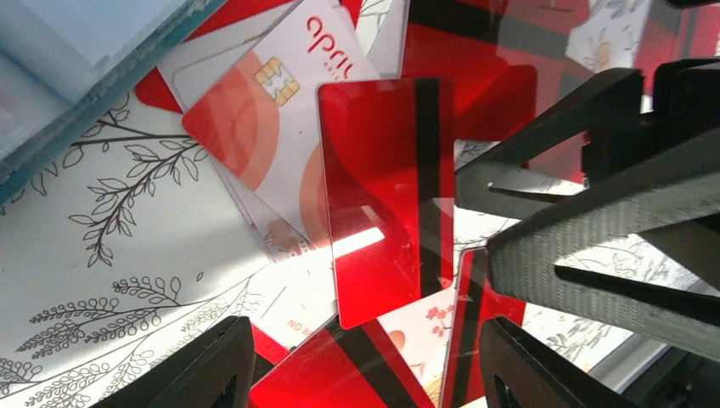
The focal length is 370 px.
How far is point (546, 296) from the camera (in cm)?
9.6
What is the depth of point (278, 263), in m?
0.119
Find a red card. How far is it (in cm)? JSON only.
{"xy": [385, 118], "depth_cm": 12.6}
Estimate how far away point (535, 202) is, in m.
0.148
